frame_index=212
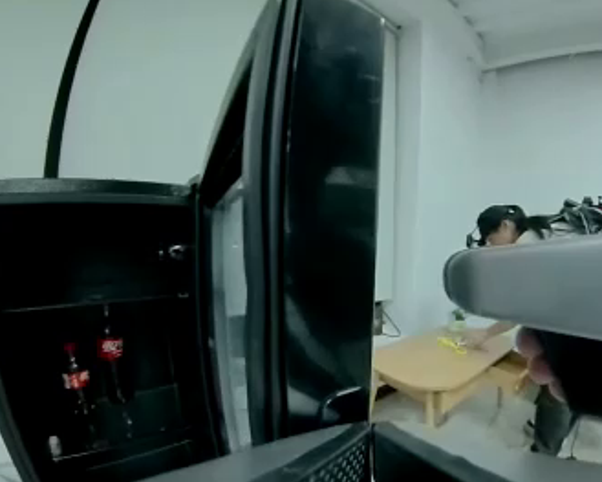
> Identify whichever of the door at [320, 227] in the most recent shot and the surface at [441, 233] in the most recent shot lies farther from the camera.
the surface at [441, 233] in the most recent shot
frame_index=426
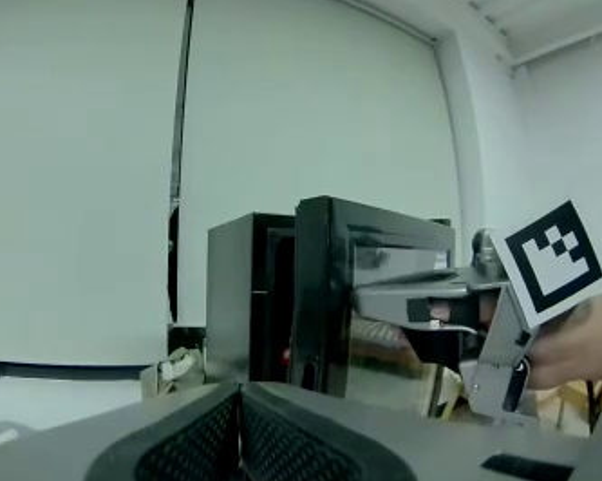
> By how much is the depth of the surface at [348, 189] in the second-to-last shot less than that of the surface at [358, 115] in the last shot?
4.3 feet
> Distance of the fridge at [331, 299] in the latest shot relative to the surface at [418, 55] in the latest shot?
7.2 feet
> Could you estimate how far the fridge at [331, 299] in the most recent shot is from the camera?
0.8 feet
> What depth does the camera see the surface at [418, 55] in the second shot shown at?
5.7 feet
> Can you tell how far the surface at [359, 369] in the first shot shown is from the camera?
0.3 feet
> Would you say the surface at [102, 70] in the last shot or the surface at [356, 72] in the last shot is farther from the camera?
the surface at [356, 72] in the last shot
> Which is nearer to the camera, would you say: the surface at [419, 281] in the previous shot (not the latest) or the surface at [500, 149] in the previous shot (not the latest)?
the surface at [419, 281] in the previous shot (not the latest)
